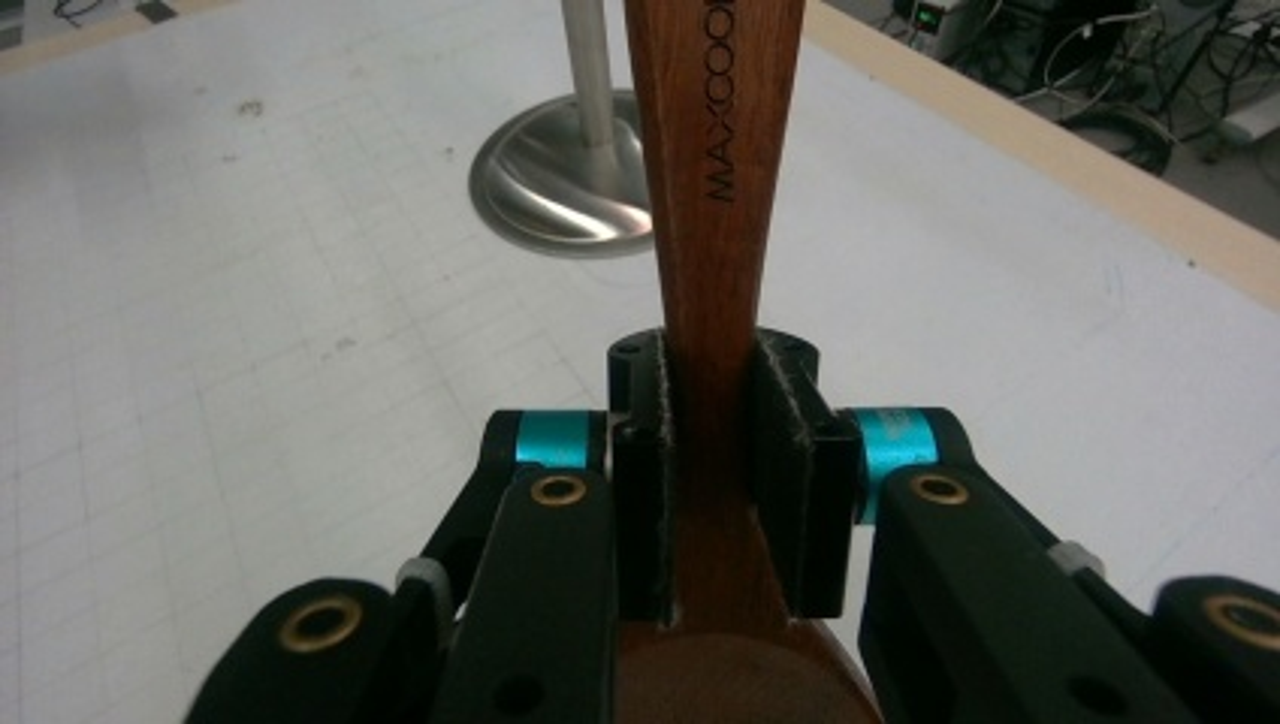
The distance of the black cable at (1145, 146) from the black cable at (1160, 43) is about 196 millimeters.
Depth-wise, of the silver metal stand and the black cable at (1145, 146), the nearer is the silver metal stand.
